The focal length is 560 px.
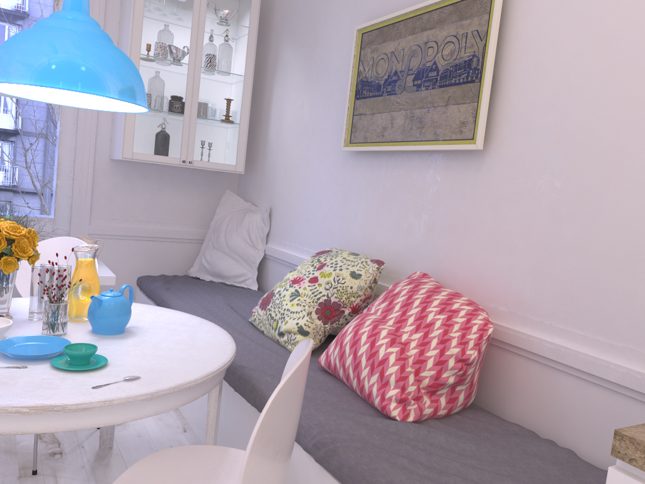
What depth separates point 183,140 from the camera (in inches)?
143

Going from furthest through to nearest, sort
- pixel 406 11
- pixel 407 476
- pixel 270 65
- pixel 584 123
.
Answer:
pixel 270 65 → pixel 406 11 → pixel 584 123 → pixel 407 476

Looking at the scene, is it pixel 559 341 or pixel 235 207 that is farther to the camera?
pixel 235 207

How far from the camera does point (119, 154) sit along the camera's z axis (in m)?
3.49

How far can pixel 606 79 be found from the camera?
67.7 inches

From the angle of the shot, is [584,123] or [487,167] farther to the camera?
[487,167]

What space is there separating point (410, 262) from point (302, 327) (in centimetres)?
56

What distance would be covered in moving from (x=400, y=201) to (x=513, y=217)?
0.65 meters

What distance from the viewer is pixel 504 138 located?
6.74 ft

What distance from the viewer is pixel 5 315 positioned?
75.0 inches

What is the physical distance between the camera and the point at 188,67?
3581mm

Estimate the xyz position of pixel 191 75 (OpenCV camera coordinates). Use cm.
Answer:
(-85, -107, 360)

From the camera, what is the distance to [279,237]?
3.63 meters

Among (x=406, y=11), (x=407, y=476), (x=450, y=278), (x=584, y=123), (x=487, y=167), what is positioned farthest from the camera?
(x=406, y=11)

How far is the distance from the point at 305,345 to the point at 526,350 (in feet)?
3.08

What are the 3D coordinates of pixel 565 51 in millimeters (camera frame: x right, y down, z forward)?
(803, -628, 1848)

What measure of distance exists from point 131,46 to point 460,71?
2154 mm

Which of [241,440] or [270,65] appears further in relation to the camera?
[270,65]

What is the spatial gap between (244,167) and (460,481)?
2.84 meters

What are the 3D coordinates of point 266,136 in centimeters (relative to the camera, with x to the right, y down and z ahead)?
(-39, -73, 388)

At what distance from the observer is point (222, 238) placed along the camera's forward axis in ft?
12.7

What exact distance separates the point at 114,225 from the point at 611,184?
3165 mm

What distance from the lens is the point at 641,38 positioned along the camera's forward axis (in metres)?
1.63
